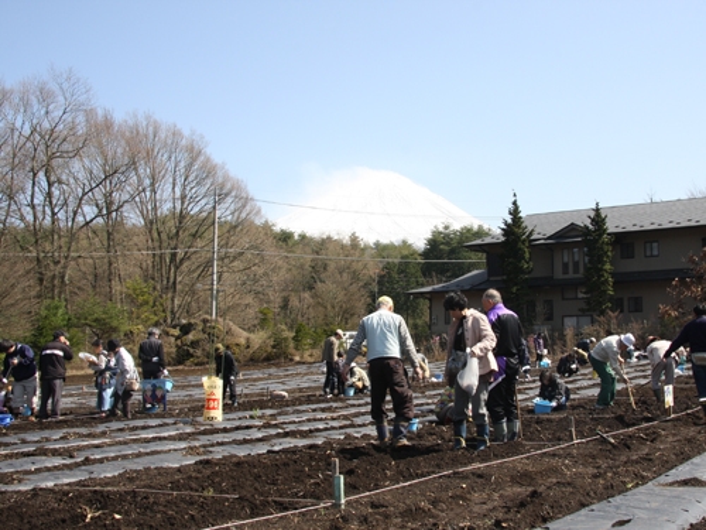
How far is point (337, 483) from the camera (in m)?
6.508
